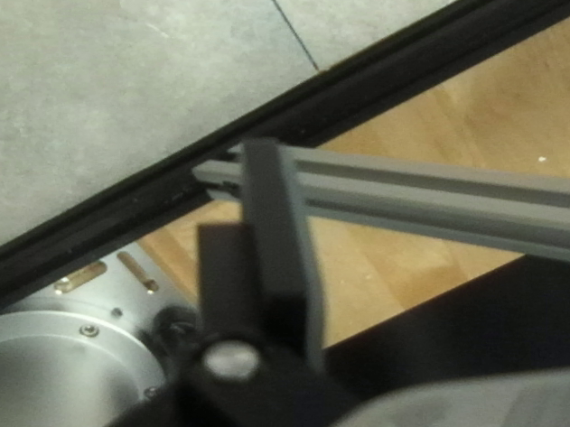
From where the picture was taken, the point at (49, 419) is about 42.8 cm away.
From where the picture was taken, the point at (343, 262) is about 47.1 cm away.
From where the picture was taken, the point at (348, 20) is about 39.2 cm away.
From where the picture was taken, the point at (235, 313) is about 12.0 cm away.
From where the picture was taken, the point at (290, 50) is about 39.6 cm away.
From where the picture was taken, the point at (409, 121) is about 42.6 cm away.
